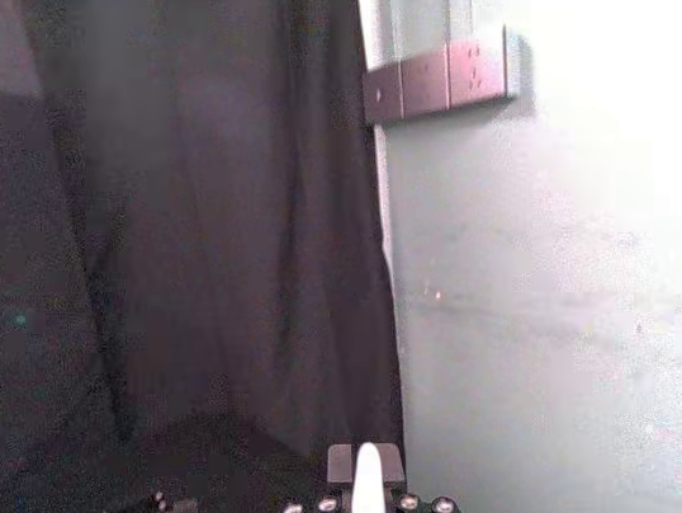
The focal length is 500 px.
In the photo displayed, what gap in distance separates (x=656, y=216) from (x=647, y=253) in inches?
1.78

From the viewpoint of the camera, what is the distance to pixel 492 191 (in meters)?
0.752

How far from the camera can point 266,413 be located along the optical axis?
2.941 feet

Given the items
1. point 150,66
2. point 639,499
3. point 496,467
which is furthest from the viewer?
point 496,467

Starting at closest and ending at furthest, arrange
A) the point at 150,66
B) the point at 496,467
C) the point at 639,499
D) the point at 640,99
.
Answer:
the point at 640,99 < the point at 639,499 < the point at 150,66 < the point at 496,467

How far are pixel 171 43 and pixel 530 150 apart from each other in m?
0.550

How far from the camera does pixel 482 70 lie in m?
0.692

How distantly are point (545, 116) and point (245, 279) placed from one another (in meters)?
0.524

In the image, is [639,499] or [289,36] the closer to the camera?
[639,499]

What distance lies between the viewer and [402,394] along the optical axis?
92.1cm

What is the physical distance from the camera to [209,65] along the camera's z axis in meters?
0.780

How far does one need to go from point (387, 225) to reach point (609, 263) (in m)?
0.374

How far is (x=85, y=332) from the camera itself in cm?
73.5

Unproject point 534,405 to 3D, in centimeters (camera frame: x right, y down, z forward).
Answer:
(29.0, 22.4, 74.7)

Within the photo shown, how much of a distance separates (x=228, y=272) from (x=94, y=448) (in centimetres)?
34.6

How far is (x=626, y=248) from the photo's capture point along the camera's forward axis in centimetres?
62.6

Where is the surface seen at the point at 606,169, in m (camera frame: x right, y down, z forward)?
(0.332, -0.108, 0.632)

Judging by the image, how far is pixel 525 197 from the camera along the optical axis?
2.344ft

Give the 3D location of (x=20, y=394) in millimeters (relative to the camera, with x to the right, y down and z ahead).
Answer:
(-455, 195, 686)

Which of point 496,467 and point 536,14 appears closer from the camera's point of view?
point 536,14

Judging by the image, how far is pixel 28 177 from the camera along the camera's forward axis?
0.672m

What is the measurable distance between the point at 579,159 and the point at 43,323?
2.522 feet

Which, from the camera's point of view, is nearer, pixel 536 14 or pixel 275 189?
pixel 536 14
